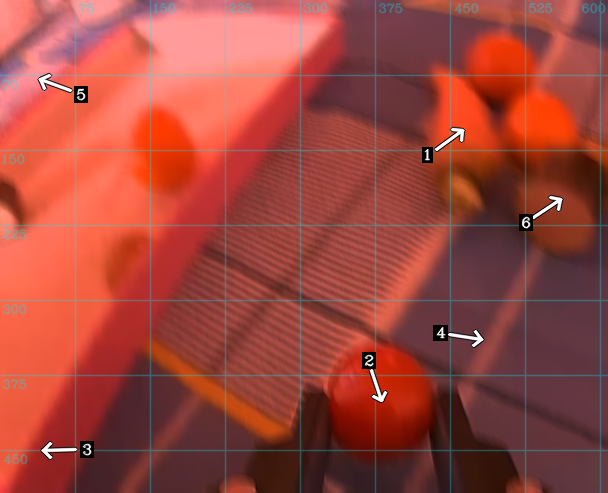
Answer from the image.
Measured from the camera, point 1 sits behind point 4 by 36 mm.
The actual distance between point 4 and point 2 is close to 62 mm.
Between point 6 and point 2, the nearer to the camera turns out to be point 2.
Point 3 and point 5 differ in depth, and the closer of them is point 3.
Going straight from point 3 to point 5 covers 410 mm.
